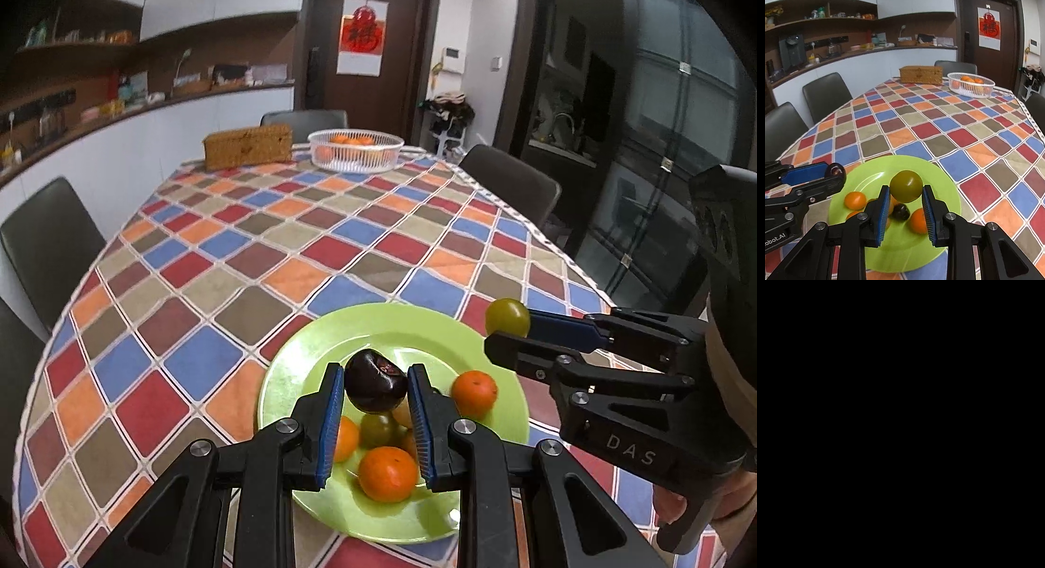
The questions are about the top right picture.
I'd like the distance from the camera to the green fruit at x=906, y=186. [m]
0.111 meters

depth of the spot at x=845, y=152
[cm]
34.8 centimeters

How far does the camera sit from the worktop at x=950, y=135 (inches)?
14.8 inches

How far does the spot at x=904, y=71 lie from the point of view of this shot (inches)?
31.5 inches

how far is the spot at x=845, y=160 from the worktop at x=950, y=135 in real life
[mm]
282 millimeters

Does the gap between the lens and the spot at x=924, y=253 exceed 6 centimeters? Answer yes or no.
Yes

